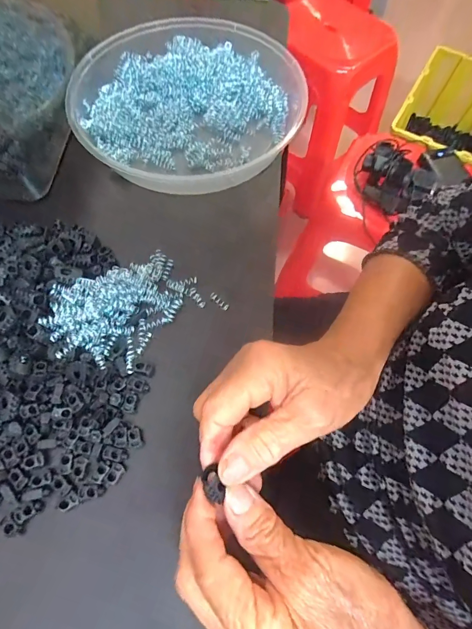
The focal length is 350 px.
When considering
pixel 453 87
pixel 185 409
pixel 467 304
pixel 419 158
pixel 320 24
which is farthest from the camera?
pixel 453 87

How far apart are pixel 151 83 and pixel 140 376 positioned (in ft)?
1.066

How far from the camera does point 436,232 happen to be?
0.939 ft

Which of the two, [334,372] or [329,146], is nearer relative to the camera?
[334,372]

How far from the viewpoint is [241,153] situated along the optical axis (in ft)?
1.156

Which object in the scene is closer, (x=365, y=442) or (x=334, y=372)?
(x=334, y=372)

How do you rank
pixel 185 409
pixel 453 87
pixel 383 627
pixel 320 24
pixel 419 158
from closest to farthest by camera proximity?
pixel 383 627, pixel 185 409, pixel 419 158, pixel 320 24, pixel 453 87

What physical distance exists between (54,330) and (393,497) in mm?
287

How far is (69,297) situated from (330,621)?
0.867 ft

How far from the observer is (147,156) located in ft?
1.158

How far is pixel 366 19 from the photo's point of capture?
94.5 cm

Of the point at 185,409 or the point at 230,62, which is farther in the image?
the point at 230,62

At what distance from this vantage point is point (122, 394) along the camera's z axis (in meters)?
0.261

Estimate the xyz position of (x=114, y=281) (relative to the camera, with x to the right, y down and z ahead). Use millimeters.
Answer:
(-102, -27, 290)

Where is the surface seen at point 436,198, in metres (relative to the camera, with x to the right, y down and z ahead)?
(0.172, -0.100, 0.298)

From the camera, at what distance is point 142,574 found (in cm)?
32.5

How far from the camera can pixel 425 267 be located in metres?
0.275

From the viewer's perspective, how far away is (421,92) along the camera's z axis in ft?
4.225

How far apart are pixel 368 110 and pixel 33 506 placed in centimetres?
140.6

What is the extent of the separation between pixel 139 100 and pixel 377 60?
2.867ft

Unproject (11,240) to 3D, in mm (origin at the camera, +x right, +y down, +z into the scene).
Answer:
(-200, -66, 309)

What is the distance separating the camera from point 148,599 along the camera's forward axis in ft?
1.022

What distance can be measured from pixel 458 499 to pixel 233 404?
153 millimetres
